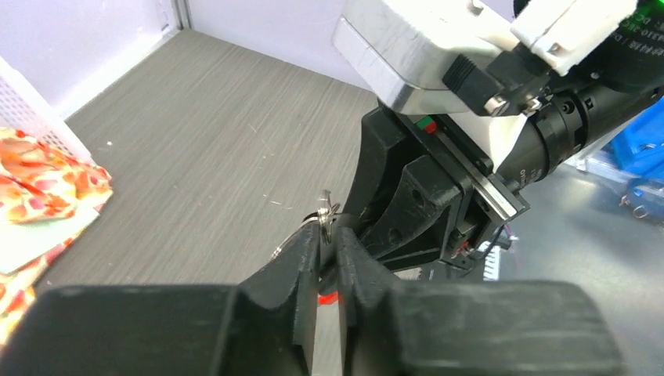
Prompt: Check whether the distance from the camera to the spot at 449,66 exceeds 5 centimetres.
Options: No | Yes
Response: Yes

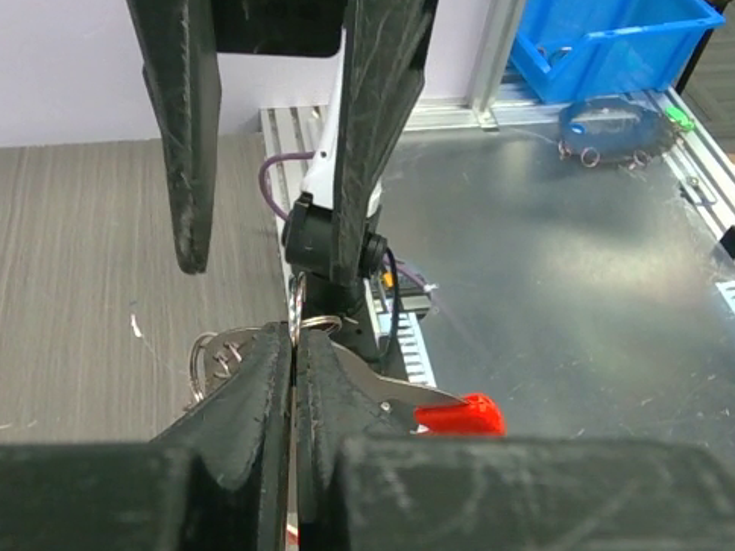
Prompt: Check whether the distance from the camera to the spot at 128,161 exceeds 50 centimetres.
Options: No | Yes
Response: Yes

